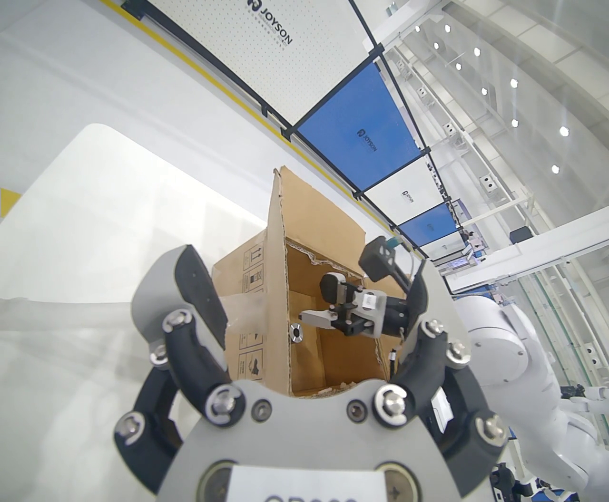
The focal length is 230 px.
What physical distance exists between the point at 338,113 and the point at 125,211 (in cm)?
243.2

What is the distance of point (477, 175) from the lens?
492.3 centimetres

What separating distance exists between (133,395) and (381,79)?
2.656 meters

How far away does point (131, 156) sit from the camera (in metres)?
0.403

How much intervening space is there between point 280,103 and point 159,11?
44.04 inches

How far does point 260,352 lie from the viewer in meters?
0.266

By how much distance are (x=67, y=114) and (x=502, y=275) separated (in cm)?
612.3

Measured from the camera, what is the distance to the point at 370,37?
175.1cm

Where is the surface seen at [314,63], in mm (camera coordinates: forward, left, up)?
(1903, -46, 1627)

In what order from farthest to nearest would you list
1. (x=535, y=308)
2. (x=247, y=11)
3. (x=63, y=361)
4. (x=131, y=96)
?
1. (x=535, y=308)
2. (x=247, y=11)
3. (x=131, y=96)
4. (x=63, y=361)

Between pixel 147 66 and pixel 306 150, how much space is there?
1614 millimetres

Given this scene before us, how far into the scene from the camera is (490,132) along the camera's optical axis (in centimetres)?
526.1

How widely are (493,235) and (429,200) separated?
2641 millimetres

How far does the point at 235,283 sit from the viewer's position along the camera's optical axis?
1.161 feet

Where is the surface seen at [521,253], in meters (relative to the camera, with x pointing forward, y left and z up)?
(4.259, -4.161, -0.047)

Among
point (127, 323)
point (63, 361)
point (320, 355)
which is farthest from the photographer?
point (320, 355)

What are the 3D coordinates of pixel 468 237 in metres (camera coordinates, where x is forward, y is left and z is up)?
(4.283, -3.051, 0.256)

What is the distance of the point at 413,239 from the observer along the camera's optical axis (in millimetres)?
4277

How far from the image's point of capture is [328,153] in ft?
8.797

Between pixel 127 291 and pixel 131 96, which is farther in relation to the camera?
pixel 131 96

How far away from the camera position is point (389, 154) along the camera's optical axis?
2730 mm

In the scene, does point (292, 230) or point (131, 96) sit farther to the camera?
point (131, 96)
